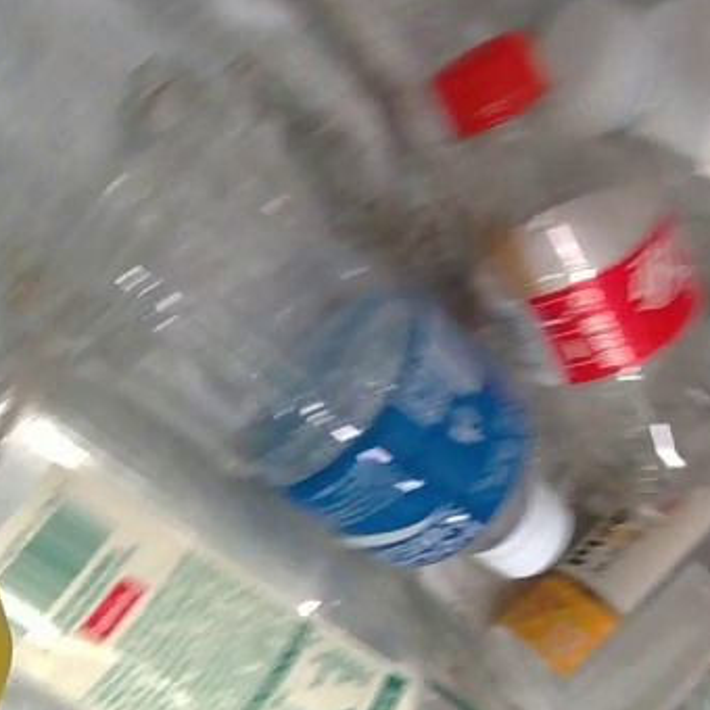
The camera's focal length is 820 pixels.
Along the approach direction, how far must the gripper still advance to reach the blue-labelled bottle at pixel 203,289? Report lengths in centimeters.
14.0 cm
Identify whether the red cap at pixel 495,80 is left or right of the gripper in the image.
right
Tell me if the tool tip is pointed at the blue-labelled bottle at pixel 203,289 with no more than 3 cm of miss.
no
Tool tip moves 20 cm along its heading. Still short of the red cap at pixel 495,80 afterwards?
no
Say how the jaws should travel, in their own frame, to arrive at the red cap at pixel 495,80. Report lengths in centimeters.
right: 2.2 cm, up: 3.5 cm and forward: 15.3 cm
